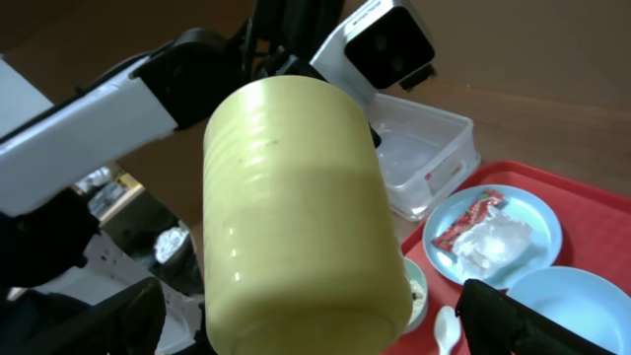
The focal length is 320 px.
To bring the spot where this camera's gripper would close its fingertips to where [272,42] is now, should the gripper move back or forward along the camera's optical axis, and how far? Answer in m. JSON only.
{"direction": "forward", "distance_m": 0.159}

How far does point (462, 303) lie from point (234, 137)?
0.290ft

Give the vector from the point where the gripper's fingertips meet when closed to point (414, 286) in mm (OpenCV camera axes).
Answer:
(157, 133, 392)

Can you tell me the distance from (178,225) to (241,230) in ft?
6.96

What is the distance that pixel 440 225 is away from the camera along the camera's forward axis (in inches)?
21.41

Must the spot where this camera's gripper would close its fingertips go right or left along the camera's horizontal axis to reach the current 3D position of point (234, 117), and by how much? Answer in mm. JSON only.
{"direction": "left", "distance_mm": 27}

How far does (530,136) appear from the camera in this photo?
57.7 centimetres

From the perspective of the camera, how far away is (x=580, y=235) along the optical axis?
42.8cm

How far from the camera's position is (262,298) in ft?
0.26

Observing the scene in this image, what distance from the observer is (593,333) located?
35.3 cm

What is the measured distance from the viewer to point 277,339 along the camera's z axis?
3.24 inches

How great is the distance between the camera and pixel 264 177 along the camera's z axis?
93 millimetres

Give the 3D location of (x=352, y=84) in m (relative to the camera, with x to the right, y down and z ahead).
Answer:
(0.026, -0.060, 0.208)

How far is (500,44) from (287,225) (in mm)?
692

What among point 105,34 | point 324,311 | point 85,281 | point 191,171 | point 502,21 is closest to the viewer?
point 324,311

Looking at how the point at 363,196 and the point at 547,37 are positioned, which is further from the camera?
the point at 547,37

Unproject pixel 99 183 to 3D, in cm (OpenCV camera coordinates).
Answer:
(-135.7, 4.4, 202.0)

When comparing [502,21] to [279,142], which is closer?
[279,142]

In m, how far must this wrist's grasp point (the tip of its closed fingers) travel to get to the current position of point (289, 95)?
0.07

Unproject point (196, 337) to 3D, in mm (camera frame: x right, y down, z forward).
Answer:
(-159, 221, 437)

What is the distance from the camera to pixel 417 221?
0.58 meters

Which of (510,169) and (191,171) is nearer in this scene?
(510,169)

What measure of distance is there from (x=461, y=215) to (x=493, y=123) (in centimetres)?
23.4

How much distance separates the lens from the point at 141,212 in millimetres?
2107

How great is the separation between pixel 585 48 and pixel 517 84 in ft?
0.50

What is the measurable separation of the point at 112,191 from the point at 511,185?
2.11 metres

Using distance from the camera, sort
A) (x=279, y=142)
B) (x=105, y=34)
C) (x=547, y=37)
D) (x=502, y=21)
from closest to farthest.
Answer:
(x=279, y=142) < (x=547, y=37) < (x=502, y=21) < (x=105, y=34)
